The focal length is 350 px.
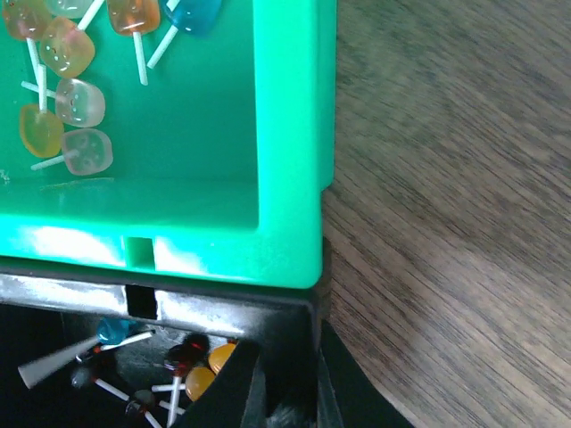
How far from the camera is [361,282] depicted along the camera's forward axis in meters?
0.134

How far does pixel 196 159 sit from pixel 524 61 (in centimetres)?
11.9

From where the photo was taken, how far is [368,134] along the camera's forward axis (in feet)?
0.407

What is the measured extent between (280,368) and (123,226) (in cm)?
5.0

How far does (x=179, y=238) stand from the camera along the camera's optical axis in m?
0.081

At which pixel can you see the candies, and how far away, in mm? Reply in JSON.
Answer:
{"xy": [67, 48], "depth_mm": 146}

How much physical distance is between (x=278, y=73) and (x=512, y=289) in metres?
0.100

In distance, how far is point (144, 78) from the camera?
147 millimetres

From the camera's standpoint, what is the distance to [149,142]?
0.154 metres

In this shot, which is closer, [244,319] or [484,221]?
[244,319]

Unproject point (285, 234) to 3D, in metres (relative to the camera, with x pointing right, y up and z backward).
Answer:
(0.000, -0.004, -0.075)

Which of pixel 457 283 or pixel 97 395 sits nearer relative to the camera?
pixel 457 283

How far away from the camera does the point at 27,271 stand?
9.4 centimetres

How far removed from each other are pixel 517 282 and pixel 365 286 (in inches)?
1.96

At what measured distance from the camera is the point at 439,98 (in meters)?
0.112

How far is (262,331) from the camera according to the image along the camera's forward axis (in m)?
0.078

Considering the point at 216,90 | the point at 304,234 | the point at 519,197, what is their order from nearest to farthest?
the point at 304,234 → the point at 519,197 → the point at 216,90

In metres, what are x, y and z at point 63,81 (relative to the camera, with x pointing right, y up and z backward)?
(-0.097, 0.059, -0.152)
